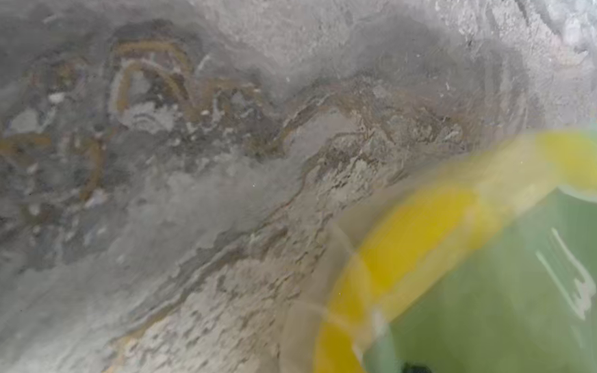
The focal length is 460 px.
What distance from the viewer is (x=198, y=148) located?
12.7 cm

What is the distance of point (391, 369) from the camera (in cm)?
9.2

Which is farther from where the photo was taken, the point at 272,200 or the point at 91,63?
the point at 272,200

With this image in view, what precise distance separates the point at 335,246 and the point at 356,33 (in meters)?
0.067

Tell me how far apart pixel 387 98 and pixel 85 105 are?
92 millimetres

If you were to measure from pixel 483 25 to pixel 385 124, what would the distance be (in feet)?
0.234

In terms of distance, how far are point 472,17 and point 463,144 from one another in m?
0.052

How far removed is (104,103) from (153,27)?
1.9cm

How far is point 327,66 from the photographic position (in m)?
0.144

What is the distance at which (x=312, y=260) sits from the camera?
15.5 cm

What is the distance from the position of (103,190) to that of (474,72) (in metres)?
0.146

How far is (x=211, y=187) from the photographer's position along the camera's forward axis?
0.430 feet

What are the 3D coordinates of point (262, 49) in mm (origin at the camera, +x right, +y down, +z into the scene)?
(-9, -36, 131)

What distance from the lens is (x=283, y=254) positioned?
0.148 meters

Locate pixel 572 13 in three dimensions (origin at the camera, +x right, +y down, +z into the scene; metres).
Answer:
(0.159, -0.094, 0.233)

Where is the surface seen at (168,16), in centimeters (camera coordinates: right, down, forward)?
(-3.0, -3.9, 11.6)

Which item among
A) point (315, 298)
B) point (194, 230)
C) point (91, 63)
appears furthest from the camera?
point (315, 298)

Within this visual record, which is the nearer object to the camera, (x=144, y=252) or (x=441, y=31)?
(x=144, y=252)

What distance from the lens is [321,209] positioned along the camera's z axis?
153 millimetres

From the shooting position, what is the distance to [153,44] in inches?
4.56

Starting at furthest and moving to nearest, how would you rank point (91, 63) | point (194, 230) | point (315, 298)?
point (315, 298) > point (194, 230) > point (91, 63)

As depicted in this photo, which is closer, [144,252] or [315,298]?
[144,252]

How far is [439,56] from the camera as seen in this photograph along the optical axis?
0.567 feet
